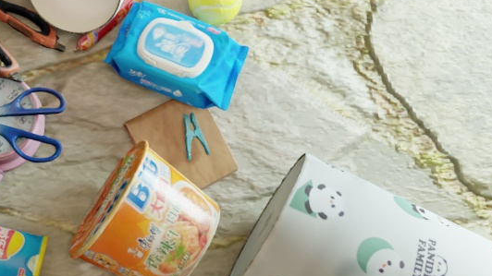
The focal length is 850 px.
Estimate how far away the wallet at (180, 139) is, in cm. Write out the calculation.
Edge pixels: (161, 104), (204, 188)
Physical size ≈ 11.3 cm
Size in the image = sqrt((204 - 161)^2 + (188 - 104)^2) = 94 px
Depth = focal length * physical size / size in the image = 850 * 11.3 / 94 = 102.2 cm
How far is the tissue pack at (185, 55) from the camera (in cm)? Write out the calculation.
Edge pixels: (118, 32), (237, 80)
Physical size ≈ 15.1 cm
Size in the image = sqrt((237 - 118)^2 + (80 - 32)^2) = 128 px
Depth = focal length * physical size / size in the image = 850 * 15.1 / 128 = 100.3 cm
